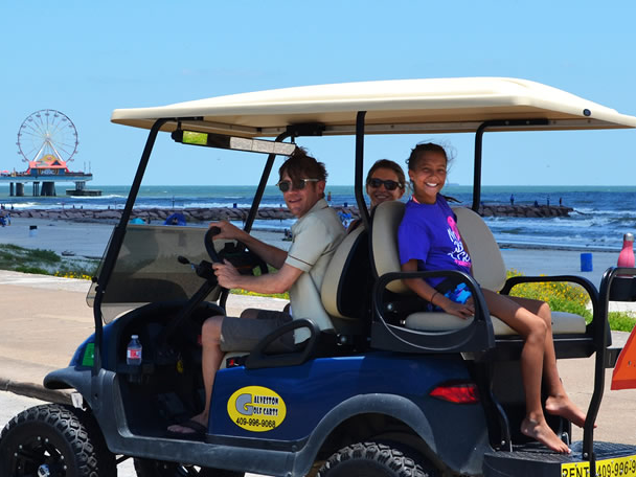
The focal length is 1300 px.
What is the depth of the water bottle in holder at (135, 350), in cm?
602.7
